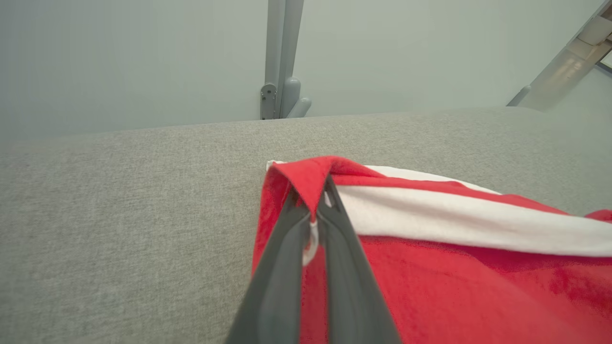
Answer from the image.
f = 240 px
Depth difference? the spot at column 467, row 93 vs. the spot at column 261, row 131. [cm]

54.7 cm

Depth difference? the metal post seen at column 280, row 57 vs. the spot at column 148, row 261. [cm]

35.6 cm

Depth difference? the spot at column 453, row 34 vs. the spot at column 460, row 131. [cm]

28.6 cm

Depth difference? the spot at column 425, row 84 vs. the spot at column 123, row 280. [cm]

56.8 cm

